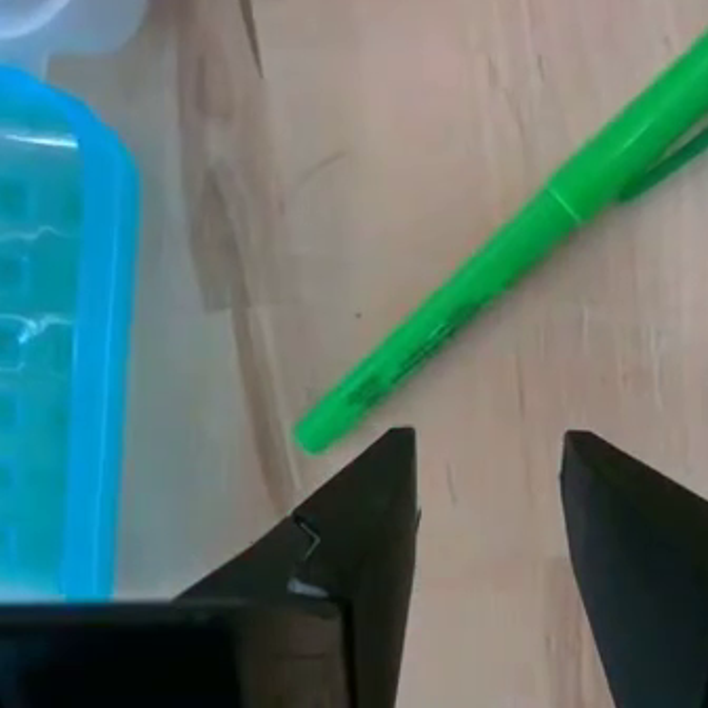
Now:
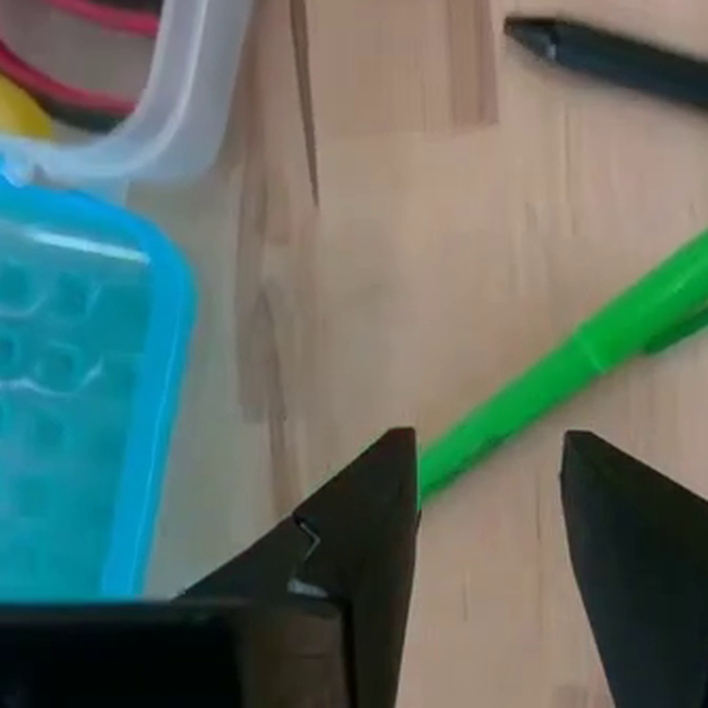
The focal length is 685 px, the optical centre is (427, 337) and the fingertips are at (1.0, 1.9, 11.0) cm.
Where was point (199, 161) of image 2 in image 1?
[123, 21]
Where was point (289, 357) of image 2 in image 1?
[246, 241]
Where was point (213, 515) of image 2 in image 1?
[185, 410]
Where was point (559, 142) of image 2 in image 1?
out of view
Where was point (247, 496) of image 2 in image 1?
[217, 389]
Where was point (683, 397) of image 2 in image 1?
[665, 247]
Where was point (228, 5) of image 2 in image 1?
out of view
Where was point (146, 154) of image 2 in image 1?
[53, 3]
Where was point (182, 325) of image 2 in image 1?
[123, 216]
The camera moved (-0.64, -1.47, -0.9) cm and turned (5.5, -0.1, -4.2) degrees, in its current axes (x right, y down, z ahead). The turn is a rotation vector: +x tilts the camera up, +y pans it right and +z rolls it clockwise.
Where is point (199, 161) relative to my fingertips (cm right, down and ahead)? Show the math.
Match in image 1: (123, 21)
Lens distortion: small
Corrected for the turn = (123, 21) rotated by (-5.5, 0.1, 4.2) degrees = (157, 78)
Parallax in y = 78 - 161 = -83 px
Pixels from centre = 78 - 337 = -259 px
Depth = (focal length × move down - pixels from centre × move ahead) / parallax = (685 × (-1.47) - (-259) × (-0.9)) / (-83) = (-1006.95 - 233.1) / (-83) = -1240.05 / (-83) = 14.9 cm
Right of the camera = (x - centre x) × depth / focal length = (199 - 427) × 14.9 / 685 = -5.0 cm
Down from the camera = (y - centre y) × depth / focal length = (161 - 337) × 14.9 / 685 = -3.8 cm
From the fingertips = (right, down, depth) - fingertips = (-5.0, -3.8, 14.9) - (1.0, 1.9, 11.0) = (-6.0, -5.7, 3.9) cm
Between the fingers? no
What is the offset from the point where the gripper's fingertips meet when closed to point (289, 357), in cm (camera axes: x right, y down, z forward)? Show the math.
Match in image 1: (246, 241)
Lens distortion: small
Corrected for the turn = (246, 241) rotated by (-5.5, 0.1, 4.2) degrees = (254, 295)
Parallax in y = 295 - 357 = -62 px
Pixels from centre = 295 - 337 = -42 px
Depth = (focal length × move down - pixels from centre × move ahead) / parallax = (685 × (-1.47) - (-42) × (-0.9)) / (-62) = (-1006.95 - 37.8) / (-62) = -1044.75 / (-62) = 16.9 cm
Right of the camera = (x - centre x) × depth / focal length = (289 - 427) × 16.9 / 685 = -3.4 cm
Down from the camera = (y - centre y) × depth / focal length = (357 - 337) × 16.9 / 685 = 0.5 cm
From the fingertips = (right, down, depth) - fingertips = (-3.4, 0.5, 16.9) - (1.0, 1.9, 11.0) = (-4.4, -1.4, 5.9) cm
Between the fingers? no
